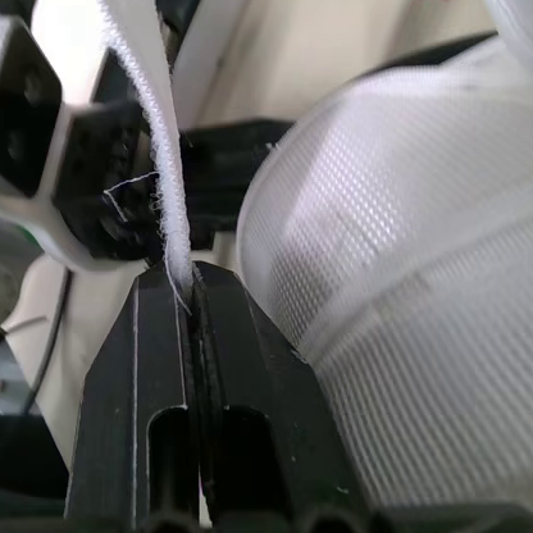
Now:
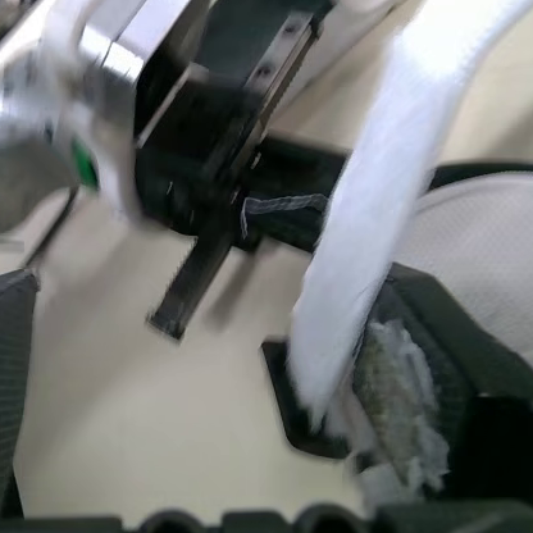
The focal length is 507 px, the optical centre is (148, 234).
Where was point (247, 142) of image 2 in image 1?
[138, 154]
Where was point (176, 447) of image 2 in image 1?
hidden
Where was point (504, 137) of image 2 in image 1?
[393, 36]
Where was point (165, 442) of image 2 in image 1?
hidden
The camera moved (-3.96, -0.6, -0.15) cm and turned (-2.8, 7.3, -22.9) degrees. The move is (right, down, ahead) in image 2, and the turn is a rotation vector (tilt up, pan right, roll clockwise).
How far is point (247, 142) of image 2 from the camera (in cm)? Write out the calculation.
Same point in image 1: (138, 154)
Lens distortion: small
Without the rotation = (138, 154) rotated by (2.8, -7.3, 22.9) degrees = (112, 118)
Disparity in x = 112 - 247 = -135 px
Pixels from centre = 112 - 148 = -36 px
Depth = (focal length * move right - pixels from centre * move ahead) / disparity = (507 * (-3.96) - (-36) * (-0.15)) / (-135) = (-2007.72 - 5.4) / (-135) = -2013.12 / (-135) = 14.9 cm
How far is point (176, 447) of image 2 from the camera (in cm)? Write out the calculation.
Same point in image 1: hidden, so can't triangulate
Estimated depth ≈ 18.6 cm
